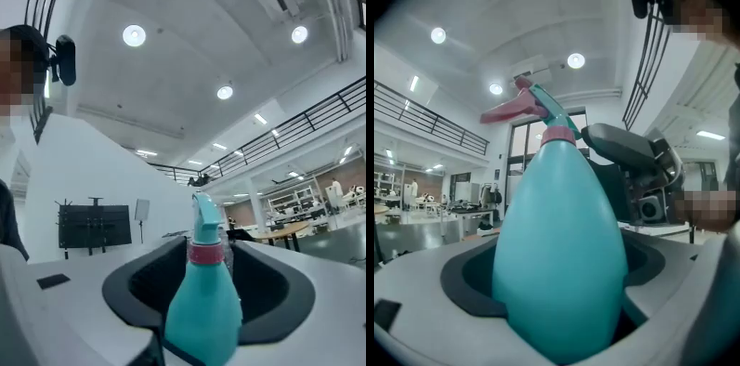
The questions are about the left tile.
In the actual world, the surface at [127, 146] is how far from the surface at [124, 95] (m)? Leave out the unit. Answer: 2.705
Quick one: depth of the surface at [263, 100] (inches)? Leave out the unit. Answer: 159.2
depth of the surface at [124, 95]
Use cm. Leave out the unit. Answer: 403.8
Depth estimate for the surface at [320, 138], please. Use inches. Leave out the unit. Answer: 89.6
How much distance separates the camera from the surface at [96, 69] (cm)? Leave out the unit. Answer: 308.2
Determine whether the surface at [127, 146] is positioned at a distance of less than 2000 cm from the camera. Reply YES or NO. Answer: YES
